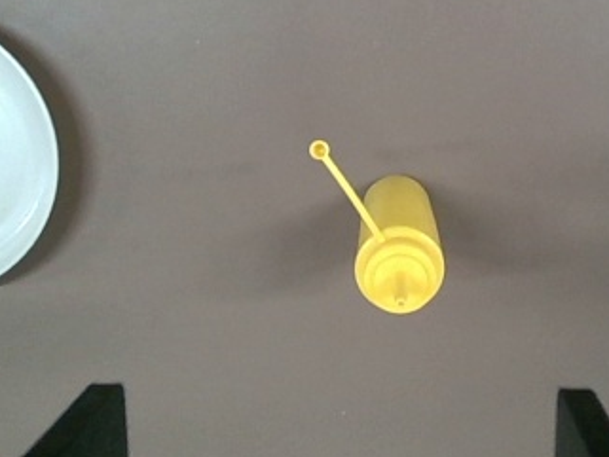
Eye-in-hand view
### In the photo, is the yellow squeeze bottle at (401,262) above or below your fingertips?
Above.

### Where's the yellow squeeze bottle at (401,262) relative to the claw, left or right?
Right.

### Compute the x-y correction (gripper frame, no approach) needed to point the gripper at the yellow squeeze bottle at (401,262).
Right 0.016 m, down 0.029 m.

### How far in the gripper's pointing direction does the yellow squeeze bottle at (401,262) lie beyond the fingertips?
0.211 m.

